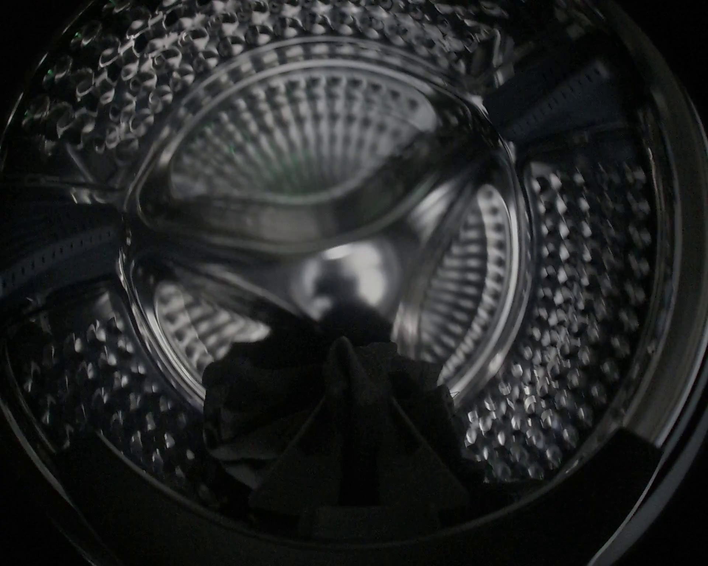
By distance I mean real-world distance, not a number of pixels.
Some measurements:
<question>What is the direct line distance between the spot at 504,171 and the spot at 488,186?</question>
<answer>4.3 centimetres</answer>
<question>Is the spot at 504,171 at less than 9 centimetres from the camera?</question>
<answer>no</answer>
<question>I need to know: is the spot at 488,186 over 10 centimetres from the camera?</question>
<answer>yes</answer>
